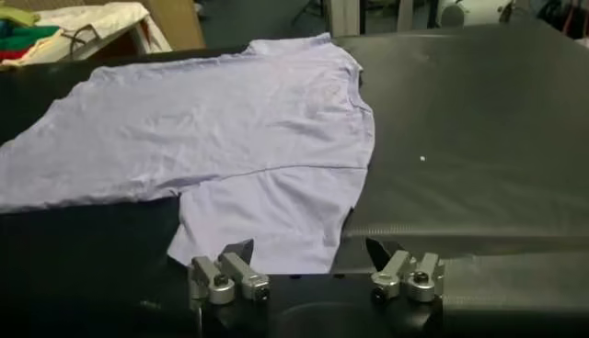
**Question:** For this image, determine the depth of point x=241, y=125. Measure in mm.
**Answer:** 432

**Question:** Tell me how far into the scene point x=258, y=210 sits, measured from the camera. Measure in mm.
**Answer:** 307

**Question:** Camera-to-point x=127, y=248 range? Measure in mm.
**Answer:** 297

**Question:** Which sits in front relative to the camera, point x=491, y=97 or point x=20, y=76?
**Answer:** point x=491, y=97

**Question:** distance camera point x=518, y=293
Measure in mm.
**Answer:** 223

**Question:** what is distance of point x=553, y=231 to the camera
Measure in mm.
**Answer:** 256

